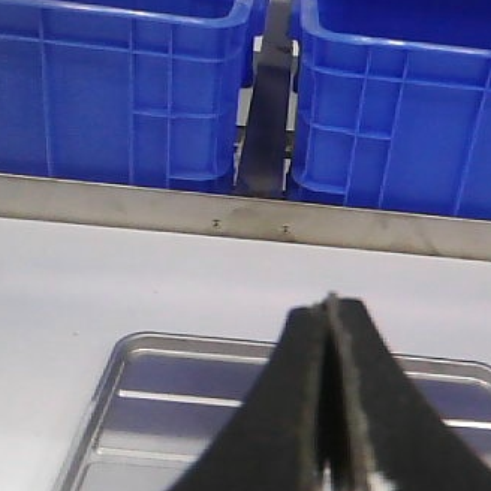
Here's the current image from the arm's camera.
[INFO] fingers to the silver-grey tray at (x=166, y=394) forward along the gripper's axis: 24 centimeters
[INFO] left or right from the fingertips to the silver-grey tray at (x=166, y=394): left
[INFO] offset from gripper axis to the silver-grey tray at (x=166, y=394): 9 centimeters left, 20 centimeters down
